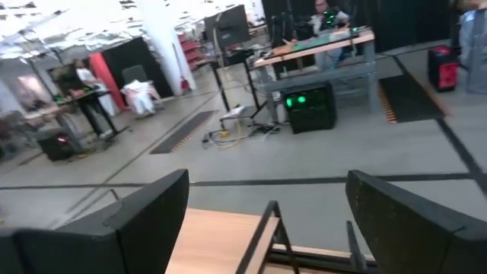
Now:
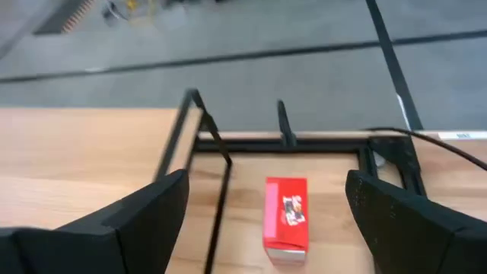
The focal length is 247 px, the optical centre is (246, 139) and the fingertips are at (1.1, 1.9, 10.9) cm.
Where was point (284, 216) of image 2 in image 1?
out of view
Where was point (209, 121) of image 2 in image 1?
[284, 229]
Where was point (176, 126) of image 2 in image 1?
[259, 229]
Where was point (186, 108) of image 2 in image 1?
[267, 215]
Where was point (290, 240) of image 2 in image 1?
out of view
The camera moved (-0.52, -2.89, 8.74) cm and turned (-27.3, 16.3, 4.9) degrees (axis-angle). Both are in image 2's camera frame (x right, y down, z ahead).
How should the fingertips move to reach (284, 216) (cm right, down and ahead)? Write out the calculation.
In image 1: out of view, so can't triangulate
Depth ≈ 24.2 cm
Right of the camera = (x − centre x) × depth / focal length = (284 − 246) × 24.2 / 247 = 3.7 cm
Down from the camera = (y − centre y) × depth / focal length = (216 − 139) × 24.2 / 247 = 7.5 cm
Offset = (right, down, depth) − fingertips = (3.7, 7.5, 24.2) − (1.1, 1.9, 10.9) = (2.6, 5.6, 13.3) cm
Between the fingers? no
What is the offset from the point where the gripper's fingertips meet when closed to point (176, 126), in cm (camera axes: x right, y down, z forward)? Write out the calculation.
In image 1: (259, 229)
Lens distortion: small
Corrected for the turn = (259, 229) rotated by (27.3, -16.3, -4.9) degrees = (190, 109)
Shift in y = 109 − 126 = -17 px
Pixels from centre = 109 − 139 = -30 px
Depth = (focal length × move down − pixels from centre × move ahead) / shift = (247 × (-2.89) − (-30) × 8.74) / (-17) = (-713.83 − (-262.2)) / (-17) = -451.63 / (-17) = 26.6 cm
Right of the camera = (x − centre x) × depth / focal length = (176 − 246) × 26.6 / 247 = -7.5 cm
Down from the camera = (y − centre y) × depth / focal length = (126 − 139) × 26.6 / 247 = -1.4 cm
Offset = (right, down, depth) − fingertips = (-7.5, -1.4, 26.6) − (1.1, 1.9, 10.9) = (-8.6, -3.3, 15.7) cm
Between the fingers? no
